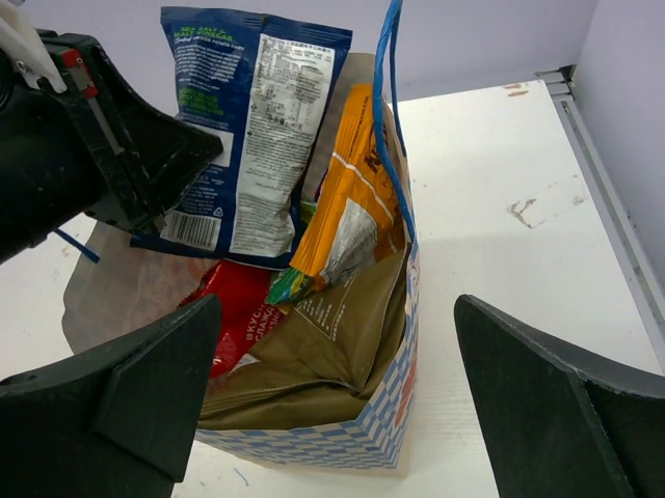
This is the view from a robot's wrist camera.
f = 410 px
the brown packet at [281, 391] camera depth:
8.9 in
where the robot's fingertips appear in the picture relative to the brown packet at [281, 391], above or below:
above
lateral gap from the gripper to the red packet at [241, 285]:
left by 3.3 in
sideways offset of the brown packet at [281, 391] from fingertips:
left by 1.3 in
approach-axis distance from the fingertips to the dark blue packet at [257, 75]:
7.8 in
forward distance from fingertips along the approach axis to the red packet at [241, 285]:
4.8 in
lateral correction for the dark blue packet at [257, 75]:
left
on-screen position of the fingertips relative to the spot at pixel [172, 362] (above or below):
above
